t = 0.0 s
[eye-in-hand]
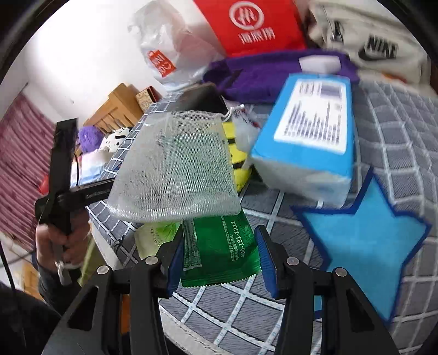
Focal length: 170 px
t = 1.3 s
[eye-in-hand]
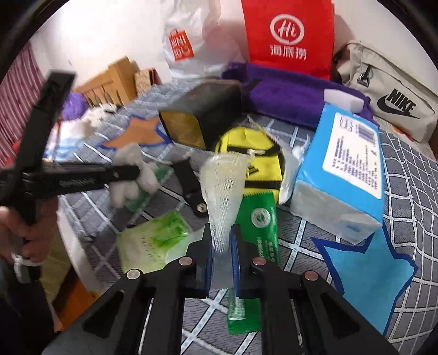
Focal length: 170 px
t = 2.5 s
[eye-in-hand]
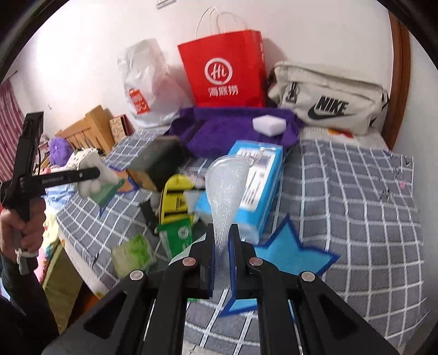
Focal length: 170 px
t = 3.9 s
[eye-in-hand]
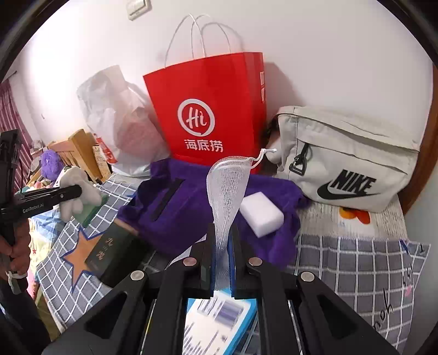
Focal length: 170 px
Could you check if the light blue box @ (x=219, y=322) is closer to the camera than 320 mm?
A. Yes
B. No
A
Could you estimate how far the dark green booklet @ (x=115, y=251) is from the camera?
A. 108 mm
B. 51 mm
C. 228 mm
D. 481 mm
C
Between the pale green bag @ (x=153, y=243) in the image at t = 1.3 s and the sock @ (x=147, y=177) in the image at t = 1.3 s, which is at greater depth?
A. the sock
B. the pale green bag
A
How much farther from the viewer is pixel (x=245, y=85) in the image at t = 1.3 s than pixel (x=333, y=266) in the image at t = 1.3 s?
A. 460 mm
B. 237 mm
B
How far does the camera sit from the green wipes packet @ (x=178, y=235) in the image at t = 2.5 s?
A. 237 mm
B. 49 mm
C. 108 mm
A
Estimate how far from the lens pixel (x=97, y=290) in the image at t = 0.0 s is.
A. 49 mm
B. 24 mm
A
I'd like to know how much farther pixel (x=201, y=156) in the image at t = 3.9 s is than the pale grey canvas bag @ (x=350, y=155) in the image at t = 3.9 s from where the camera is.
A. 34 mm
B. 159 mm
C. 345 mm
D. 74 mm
B
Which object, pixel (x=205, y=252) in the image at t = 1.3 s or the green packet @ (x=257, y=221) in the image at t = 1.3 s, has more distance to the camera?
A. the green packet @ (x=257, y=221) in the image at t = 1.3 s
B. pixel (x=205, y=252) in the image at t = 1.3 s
A
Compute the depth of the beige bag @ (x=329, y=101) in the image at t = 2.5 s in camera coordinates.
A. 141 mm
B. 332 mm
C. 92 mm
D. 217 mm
B
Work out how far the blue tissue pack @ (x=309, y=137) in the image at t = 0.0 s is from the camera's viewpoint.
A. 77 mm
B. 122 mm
B
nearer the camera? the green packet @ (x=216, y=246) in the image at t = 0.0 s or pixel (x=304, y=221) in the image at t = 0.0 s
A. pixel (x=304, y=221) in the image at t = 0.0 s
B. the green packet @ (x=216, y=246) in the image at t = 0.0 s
B
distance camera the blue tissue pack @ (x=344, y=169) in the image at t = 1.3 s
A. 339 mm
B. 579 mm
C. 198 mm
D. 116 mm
D
